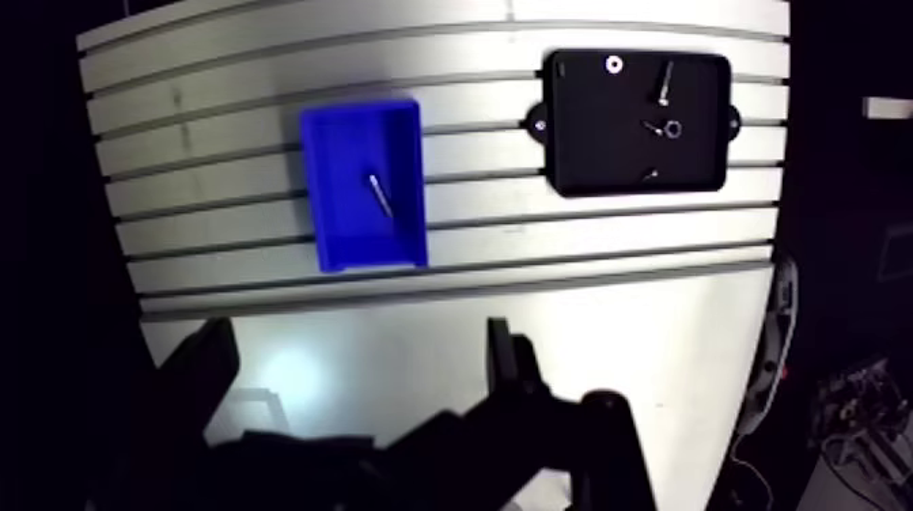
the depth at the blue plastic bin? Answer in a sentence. The depth is 506 millimetres.
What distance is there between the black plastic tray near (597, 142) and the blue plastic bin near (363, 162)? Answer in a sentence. It comes to 237 millimetres.
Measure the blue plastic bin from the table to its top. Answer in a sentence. Its top is 70 millimetres up.
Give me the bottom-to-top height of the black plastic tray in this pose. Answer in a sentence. It's 16 millimetres tall.
